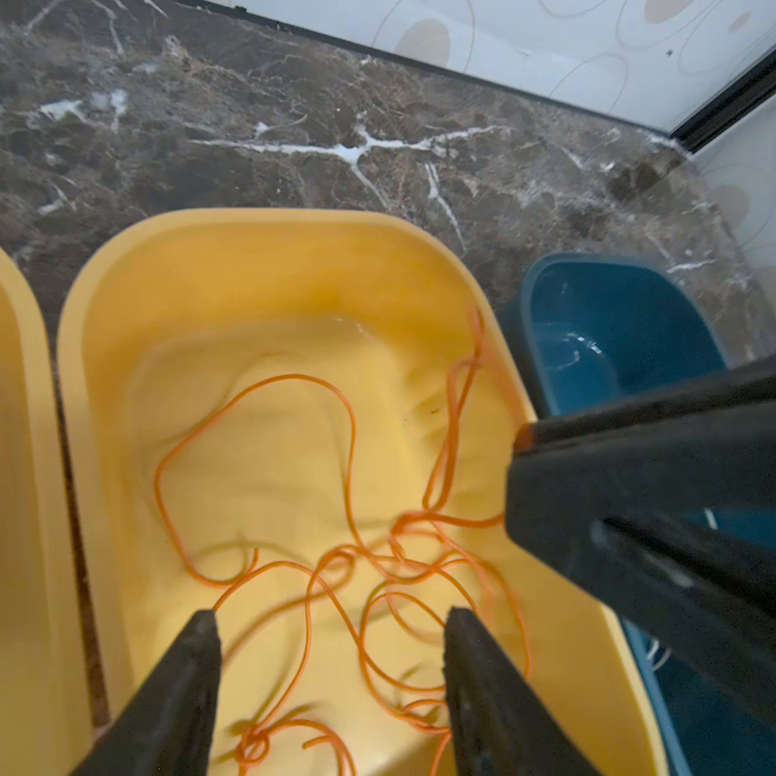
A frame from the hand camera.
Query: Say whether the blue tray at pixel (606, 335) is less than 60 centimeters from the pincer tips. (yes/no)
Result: Yes
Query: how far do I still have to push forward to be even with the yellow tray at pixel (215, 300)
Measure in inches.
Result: 4.6 inches in the pointing direction.
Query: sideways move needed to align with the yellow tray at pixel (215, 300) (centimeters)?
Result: 4.7 centimeters left, approximately.
